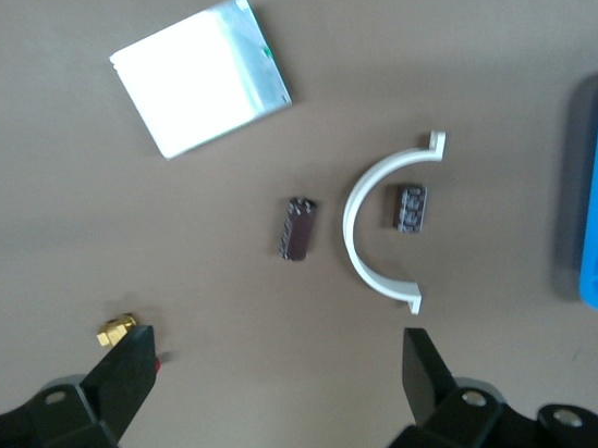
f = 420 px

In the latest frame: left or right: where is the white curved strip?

Right.

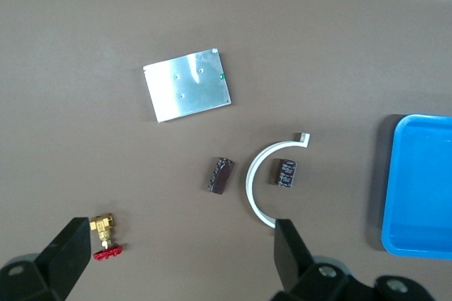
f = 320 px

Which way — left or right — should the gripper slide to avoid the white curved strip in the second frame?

Left.

